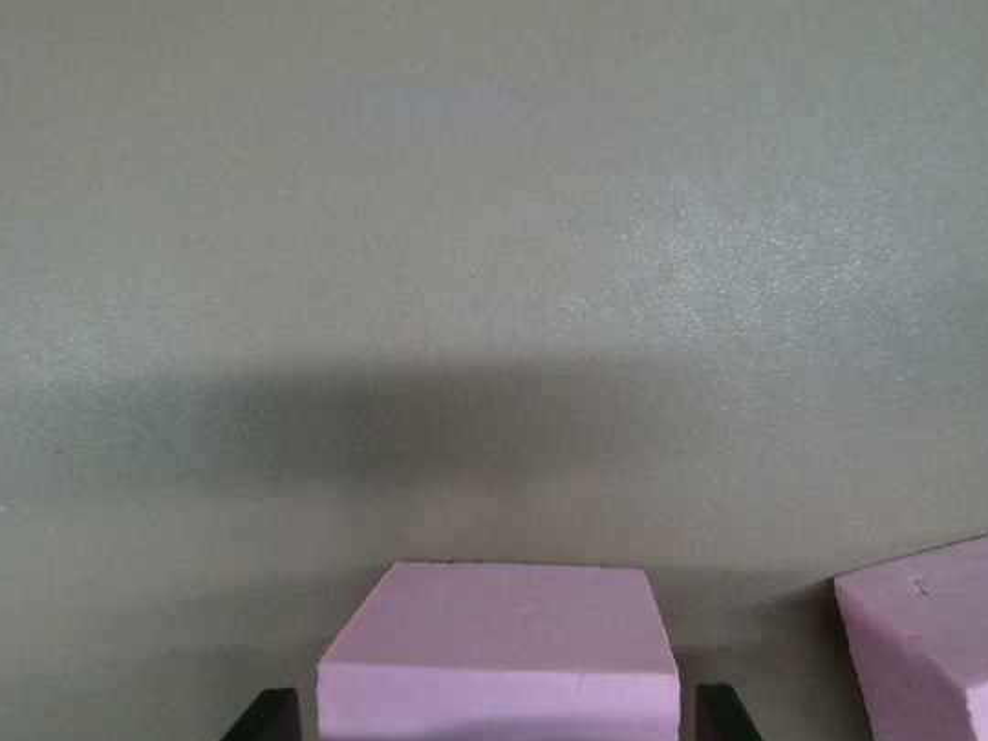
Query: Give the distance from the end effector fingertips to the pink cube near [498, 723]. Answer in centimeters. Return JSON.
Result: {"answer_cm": 4.7}
